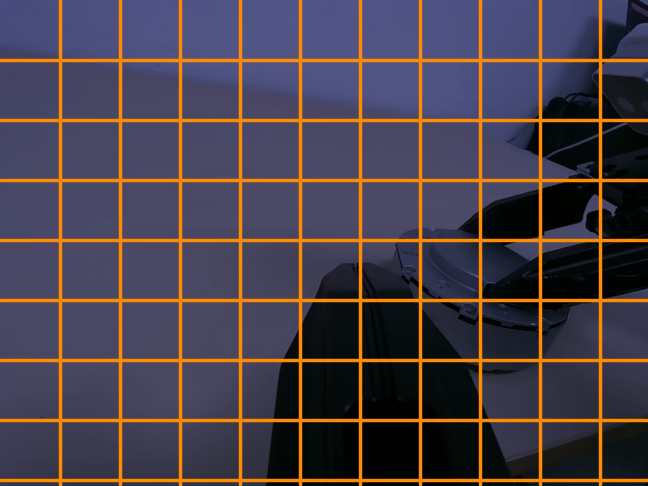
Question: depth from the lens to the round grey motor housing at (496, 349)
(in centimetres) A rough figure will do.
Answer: 18 centimetres

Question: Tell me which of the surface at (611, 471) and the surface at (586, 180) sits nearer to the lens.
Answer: the surface at (611, 471)

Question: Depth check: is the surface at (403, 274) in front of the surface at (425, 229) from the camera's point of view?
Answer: yes

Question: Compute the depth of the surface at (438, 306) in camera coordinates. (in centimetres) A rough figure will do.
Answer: 18 centimetres

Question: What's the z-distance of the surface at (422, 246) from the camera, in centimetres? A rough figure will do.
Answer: 21 centimetres

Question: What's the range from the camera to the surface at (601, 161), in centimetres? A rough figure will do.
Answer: 21 centimetres

